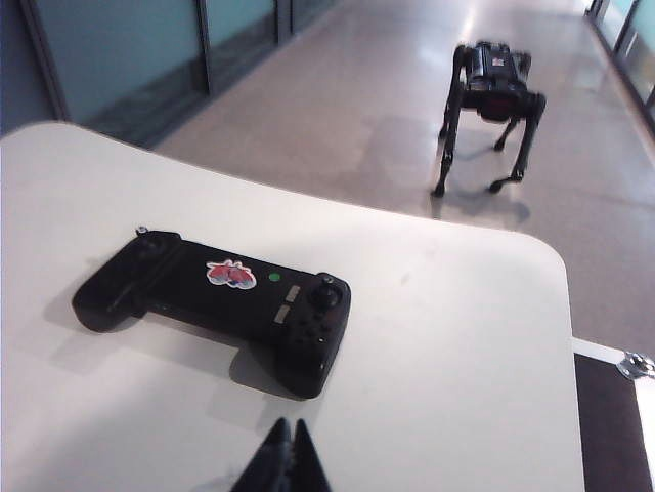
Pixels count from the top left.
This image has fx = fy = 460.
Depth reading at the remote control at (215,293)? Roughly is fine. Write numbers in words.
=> Forty centimetres.
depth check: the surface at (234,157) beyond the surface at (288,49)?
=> No.
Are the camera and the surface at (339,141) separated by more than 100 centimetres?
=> Yes.
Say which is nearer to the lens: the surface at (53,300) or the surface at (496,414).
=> The surface at (496,414).
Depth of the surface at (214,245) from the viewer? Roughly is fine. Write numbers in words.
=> Forty-nine centimetres.
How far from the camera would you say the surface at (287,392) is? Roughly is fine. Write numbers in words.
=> Thirty-six centimetres.
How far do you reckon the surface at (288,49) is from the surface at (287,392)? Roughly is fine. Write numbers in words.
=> Three hundred six centimetres.
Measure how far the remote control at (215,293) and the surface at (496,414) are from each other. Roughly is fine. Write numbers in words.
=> Twenty-five centimetres.
